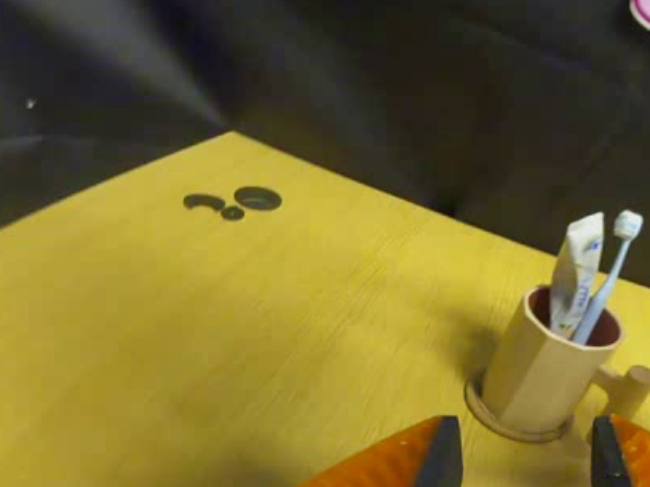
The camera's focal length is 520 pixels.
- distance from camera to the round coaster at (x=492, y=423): 332 millimeters
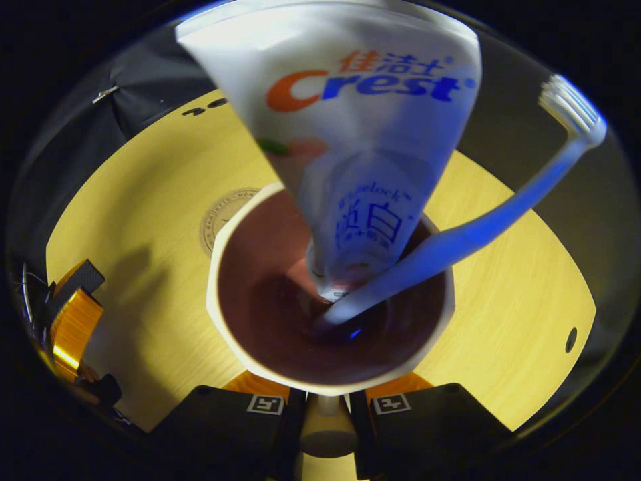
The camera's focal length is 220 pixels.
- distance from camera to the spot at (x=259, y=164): 230 millimeters
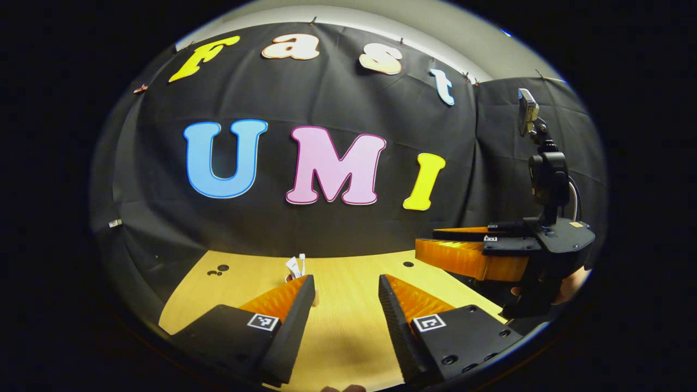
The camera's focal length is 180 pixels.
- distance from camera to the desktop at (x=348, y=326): 376 millimeters
